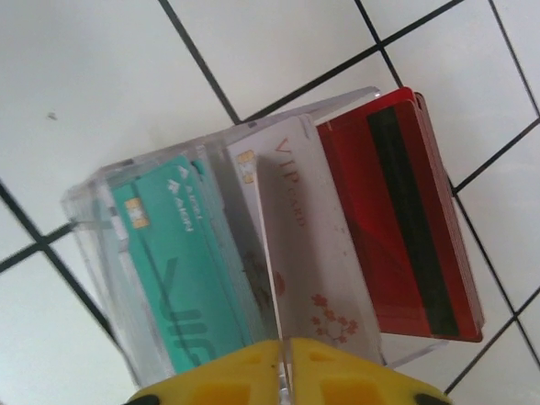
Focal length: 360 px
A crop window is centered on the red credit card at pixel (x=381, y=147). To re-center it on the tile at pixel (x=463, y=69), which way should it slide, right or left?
Right
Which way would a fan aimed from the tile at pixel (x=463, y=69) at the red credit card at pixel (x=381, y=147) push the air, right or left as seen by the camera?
Left
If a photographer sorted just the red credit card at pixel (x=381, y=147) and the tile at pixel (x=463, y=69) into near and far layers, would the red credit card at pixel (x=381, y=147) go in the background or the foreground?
The foreground
